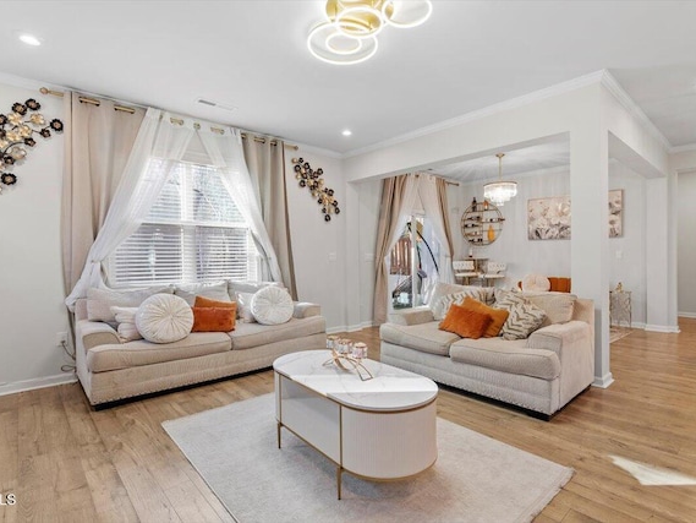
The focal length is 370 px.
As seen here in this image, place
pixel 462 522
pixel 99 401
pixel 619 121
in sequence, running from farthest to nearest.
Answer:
pixel 619 121, pixel 99 401, pixel 462 522

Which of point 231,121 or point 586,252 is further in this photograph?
point 231,121

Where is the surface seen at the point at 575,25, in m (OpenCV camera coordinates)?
(1.59, -1.64, 2.50)

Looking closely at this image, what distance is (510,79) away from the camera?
3.27 m

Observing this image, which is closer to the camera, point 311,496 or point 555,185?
point 311,496

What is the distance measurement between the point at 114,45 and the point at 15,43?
73 cm

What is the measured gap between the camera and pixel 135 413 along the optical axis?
297 cm

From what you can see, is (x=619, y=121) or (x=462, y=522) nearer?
(x=462, y=522)

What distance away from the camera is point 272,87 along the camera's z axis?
11.8 feet

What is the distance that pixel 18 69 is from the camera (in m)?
3.33

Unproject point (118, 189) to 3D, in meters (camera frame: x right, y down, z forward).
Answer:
(-2.33, -0.73, 3.88)

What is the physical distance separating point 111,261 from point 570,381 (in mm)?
4428

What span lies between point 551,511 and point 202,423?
7.45ft

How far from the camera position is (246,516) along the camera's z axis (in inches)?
68.9

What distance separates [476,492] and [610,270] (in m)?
5.78

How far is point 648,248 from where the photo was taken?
18.1 feet

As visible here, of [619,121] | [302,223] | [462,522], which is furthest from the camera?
[302,223]

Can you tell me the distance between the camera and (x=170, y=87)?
363cm

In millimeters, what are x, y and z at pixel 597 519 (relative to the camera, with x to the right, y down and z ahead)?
(1135, 1172, 1627)

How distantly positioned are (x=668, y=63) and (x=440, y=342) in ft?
9.89

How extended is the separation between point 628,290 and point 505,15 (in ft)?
17.5

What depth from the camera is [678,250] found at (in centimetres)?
645

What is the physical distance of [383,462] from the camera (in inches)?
69.8
